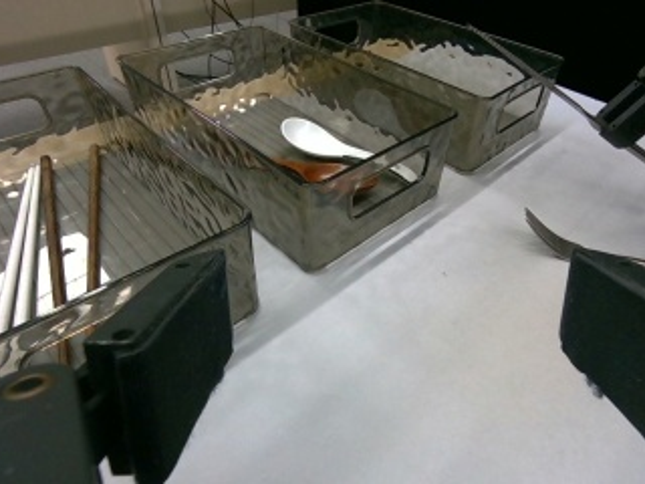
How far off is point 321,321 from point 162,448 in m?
0.21

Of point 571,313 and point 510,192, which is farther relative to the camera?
point 510,192

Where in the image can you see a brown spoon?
(321, 170)

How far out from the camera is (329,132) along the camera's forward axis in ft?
1.47

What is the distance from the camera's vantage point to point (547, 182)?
1.293 ft

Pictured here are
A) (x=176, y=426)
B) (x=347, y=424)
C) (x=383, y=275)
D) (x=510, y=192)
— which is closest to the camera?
(x=176, y=426)

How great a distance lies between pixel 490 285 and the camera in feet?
0.99

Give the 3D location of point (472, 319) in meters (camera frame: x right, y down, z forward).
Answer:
(0.099, 0.051, 0.279)

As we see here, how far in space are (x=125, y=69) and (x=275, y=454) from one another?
34.3 cm

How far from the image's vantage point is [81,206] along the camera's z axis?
1.178 ft

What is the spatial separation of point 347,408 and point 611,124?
27.3 cm

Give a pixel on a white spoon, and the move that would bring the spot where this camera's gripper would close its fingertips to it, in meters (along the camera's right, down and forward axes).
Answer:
(313, 136), offset (-0.028, -0.106, 0.298)

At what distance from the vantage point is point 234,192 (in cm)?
33.8

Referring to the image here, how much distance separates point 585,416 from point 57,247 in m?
0.35

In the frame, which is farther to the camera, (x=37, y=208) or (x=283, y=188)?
(x=37, y=208)

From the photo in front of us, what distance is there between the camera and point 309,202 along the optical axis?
0.871 feet

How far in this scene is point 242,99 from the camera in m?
0.49

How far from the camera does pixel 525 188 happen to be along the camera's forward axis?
15.23 inches

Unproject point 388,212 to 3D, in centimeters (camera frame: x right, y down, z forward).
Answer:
(5.0, -2.2, 33.1)
